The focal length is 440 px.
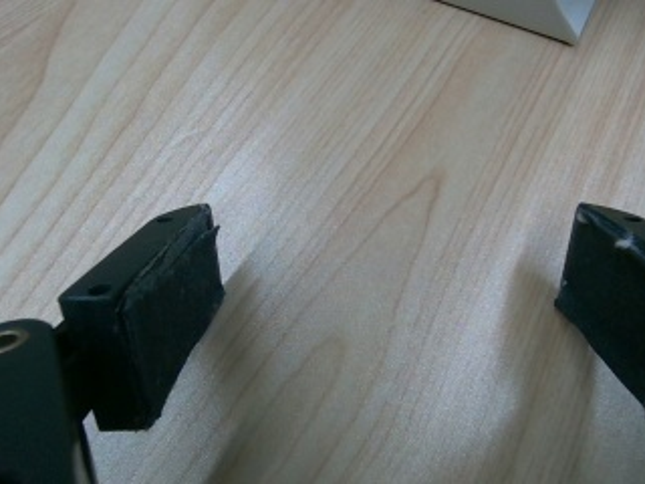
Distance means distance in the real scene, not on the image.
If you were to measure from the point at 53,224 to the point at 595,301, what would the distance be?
0.123 m

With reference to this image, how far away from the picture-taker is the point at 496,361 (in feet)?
0.300

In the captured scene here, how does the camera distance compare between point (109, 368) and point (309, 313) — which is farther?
point (309, 313)

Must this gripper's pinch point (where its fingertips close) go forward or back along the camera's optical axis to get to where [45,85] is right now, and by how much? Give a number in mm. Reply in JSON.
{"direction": "forward", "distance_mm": 23}

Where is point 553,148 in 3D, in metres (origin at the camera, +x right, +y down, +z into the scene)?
(0.062, -0.025, 0.112)

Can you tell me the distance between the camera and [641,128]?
113 mm

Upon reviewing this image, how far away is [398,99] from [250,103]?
0.041 metres

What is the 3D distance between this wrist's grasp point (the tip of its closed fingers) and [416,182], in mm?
18

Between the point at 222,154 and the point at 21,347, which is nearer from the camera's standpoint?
the point at 21,347

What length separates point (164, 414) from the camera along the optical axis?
0.093m

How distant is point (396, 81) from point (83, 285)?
0.097 metres

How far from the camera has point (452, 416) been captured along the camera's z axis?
0.088 metres

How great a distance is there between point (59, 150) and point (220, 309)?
6.5 centimetres

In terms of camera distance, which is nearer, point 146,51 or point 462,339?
point 462,339

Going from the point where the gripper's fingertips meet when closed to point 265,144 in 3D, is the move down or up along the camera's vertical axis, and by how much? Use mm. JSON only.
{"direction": "up", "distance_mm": 28}

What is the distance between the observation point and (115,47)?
138 millimetres

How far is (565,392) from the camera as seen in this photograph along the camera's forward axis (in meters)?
0.088

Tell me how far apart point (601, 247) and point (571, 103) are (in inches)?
2.48

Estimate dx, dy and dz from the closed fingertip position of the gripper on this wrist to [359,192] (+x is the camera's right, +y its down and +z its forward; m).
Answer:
(-0.010, -0.015, 0.001)

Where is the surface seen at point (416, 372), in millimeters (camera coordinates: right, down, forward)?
(20, 28, 92)

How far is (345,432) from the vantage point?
0.088 m

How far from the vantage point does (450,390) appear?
90 millimetres

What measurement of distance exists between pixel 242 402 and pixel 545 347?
0.217ft

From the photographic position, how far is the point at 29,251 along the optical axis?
11.1cm

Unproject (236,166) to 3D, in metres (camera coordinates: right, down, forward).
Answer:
(-0.022, -0.020, 0.117)

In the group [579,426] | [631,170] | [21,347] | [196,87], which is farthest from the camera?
[196,87]

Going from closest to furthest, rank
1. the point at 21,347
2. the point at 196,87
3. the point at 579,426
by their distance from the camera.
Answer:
the point at 21,347 < the point at 579,426 < the point at 196,87
